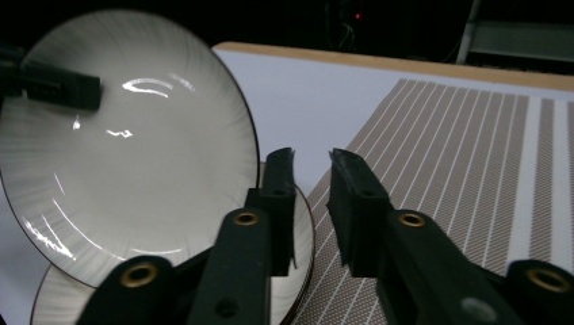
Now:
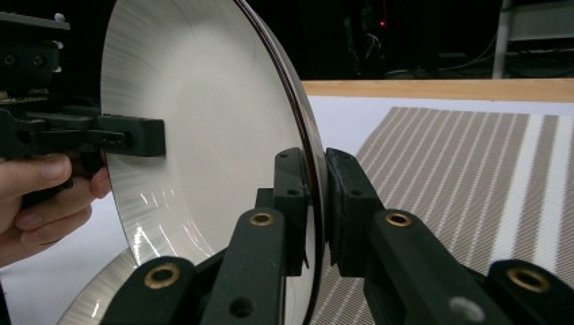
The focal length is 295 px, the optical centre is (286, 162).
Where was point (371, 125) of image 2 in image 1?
[380, 93]
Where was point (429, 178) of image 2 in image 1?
[446, 142]
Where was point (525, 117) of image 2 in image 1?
[526, 99]
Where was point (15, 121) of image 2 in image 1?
out of view
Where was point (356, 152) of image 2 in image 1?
[369, 115]
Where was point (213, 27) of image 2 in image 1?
out of view
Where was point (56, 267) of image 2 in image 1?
hidden
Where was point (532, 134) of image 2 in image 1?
[534, 113]
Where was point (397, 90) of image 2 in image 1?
[398, 67]
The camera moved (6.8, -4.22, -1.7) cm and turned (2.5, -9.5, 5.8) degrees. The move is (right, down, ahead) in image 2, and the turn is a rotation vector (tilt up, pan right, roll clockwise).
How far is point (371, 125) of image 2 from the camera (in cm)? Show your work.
Same point in image 1: (380, 93)
Lens distortion: small
Without the rotation = (380, 93) rotated by (-2.5, 9.5, -5.8) degrees = (429, 90)
Disparity in x = 429 - 371 = 58 px
Pixels from centre = 429 - 286 = 143 px
Depth = (focal length * move right - pixels from centre * move ahead) / disparity = (295 * 6.8 - 143 * (-1.7)) / 58 = (2006 - (-243.1)) / 58 = 2249.1 / 58 = 38.8 cm
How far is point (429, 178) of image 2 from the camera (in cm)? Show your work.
Same point in image 1: (446, 142)
Lens distortion: small
Without the rotation = (446, 142) rotated by (-2.5, 9.5, -5.8) degrees = (513, 133)
Disparity in x = 513 - 429 = 84 px
Pixels from centre = 513 - 286 = 227 px
Depth = (focal length * move right - pixels from centre * move ahead) / disparity = (295 * 6.8 - 227 * (-1.7)) / 84 = (2006 - (-385.9)) / 84 = 2391.9 / 84 = 28.5 cm
